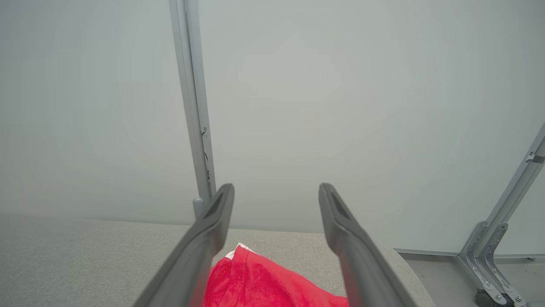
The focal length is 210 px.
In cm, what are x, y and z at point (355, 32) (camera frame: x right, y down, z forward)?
(20.5, -33.8, 50.8)

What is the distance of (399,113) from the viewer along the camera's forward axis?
583mm

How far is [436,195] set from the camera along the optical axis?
0.690 m

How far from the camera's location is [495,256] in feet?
2.583

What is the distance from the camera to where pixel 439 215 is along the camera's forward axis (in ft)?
2.380

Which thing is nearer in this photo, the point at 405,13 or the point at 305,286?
the point at 305,286

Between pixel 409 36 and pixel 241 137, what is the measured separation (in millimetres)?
511

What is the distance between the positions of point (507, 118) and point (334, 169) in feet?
1.645

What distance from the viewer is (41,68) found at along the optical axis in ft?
1.909

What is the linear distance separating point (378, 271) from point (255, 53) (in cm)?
59.1

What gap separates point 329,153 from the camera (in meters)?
0.652

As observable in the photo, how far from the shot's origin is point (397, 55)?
521mm

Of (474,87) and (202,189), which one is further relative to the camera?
(202,189)

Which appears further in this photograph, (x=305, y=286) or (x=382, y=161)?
(x=382, y=161)

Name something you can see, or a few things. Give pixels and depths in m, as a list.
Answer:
- slanted metal frame leg (506, 213): 0.676 m
- garment (263, 281): 0.248 m

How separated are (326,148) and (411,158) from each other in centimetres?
26.3

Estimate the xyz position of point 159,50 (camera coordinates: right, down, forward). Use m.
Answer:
(-0.301, -0.320, 0.554)

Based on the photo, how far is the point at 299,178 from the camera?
2.302ft
